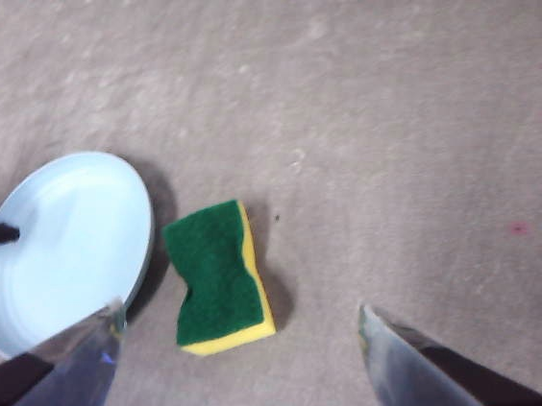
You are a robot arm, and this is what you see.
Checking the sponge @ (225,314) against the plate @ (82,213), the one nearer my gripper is the sponge.
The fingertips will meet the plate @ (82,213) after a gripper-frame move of 16.1 cm left, 7.2 cm down and 30.0 cm forward.
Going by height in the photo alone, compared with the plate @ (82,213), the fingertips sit lower.
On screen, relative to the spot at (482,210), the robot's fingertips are lower.
